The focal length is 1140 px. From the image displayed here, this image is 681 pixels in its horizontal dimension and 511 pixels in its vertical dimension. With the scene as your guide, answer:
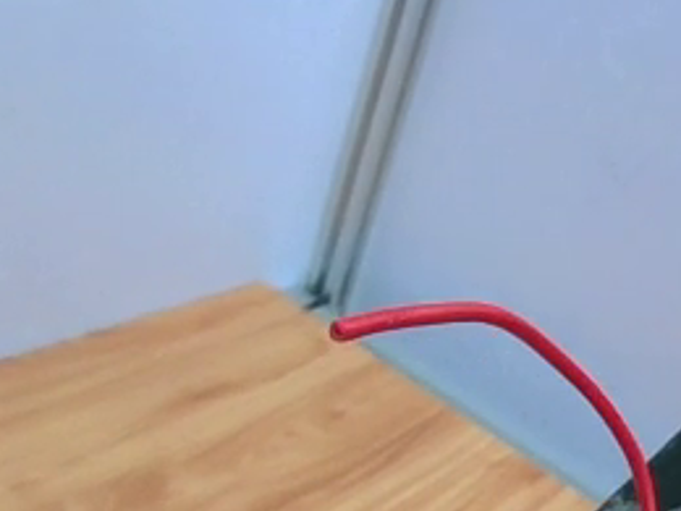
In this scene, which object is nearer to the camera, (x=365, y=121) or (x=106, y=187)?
(x=106, y=187)

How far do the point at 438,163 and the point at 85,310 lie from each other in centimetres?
28.5

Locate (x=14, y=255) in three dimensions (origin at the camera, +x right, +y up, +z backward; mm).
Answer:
(-187, -4, -762)

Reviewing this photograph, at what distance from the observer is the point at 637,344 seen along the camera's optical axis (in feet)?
2.772

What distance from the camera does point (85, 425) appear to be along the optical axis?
29.65 inches

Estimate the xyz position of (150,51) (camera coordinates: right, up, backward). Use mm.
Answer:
(-107, 121, -765)

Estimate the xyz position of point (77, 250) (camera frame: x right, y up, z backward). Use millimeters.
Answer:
(-160, 0, -800)

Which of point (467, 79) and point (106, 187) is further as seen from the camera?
point (467, 79)

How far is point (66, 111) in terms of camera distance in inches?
29.14

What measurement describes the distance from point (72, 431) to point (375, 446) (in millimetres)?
191

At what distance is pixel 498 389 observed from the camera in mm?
938

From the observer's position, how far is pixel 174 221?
85.5 centimetres

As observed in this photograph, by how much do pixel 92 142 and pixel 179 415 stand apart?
0.175m

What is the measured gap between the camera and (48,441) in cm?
73.2

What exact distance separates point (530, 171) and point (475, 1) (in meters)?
0.130

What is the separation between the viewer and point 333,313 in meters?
0.997

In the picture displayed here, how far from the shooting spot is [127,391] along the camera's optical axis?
79.1cm

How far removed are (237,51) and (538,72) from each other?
0.212 metres

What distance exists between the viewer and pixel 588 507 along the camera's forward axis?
0.794 metres

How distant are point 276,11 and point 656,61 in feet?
0.849
